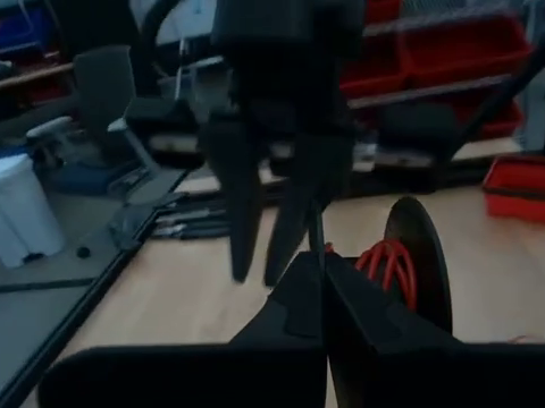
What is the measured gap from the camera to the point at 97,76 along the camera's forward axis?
6.830 ft

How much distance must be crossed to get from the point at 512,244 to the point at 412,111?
391 mm

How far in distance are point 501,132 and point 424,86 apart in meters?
0.455

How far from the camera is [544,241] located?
0.459 metres

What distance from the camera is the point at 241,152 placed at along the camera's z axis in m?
0.196

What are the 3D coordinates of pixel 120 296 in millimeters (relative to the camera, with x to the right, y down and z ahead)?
(-225, 138, 557)

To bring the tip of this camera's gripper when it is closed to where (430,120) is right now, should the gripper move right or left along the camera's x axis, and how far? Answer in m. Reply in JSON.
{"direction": "right", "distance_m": 0.063}

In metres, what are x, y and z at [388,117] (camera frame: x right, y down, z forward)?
(0.060, -0.044, 0.185)

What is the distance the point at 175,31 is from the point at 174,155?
4948 millimetres

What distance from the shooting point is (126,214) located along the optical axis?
2.257m

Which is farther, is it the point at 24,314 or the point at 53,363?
the point at 24,314

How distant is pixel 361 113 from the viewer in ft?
6.102

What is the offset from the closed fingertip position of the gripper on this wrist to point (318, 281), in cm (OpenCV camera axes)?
(-0.5, -0.2, -2.5)

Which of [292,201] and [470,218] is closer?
[292,201]

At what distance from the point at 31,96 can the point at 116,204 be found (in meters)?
1.533

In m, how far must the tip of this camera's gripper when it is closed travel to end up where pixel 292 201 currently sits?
0.080

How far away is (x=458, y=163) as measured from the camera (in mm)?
656

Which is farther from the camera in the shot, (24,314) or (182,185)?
(24,314)

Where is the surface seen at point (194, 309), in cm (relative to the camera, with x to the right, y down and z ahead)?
(-10.3, 14.2, 49.4)

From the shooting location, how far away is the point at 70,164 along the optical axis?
226.0 centimetres

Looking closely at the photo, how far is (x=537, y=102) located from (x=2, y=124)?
3725 mm

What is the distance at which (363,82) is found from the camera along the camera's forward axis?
1812 mm

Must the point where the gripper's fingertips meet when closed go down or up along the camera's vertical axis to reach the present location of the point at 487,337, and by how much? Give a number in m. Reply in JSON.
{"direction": "down", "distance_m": 0.116}

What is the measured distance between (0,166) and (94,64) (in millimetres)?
804

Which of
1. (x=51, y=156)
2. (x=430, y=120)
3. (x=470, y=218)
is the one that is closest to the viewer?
(x=430, y=120)

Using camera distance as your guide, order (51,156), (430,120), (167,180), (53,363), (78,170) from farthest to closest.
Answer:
(51,156) → (167,180) → (78,170) → (53,363) → (430,120)

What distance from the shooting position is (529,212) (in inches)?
19.37
